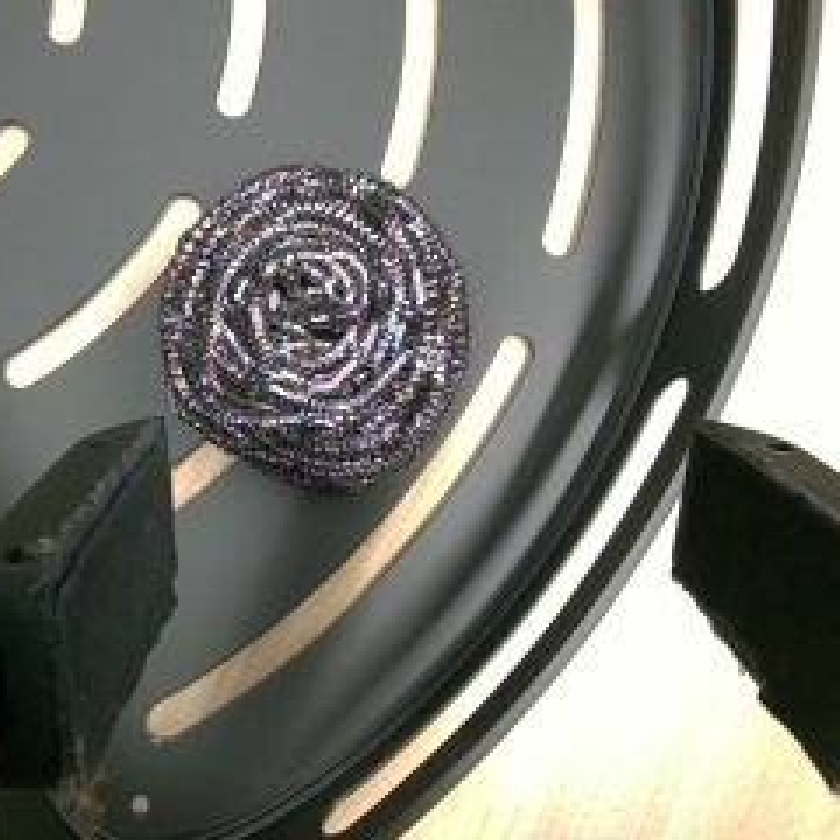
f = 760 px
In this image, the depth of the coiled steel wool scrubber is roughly 12.9 cm.
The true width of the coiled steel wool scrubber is 5.4 cm.
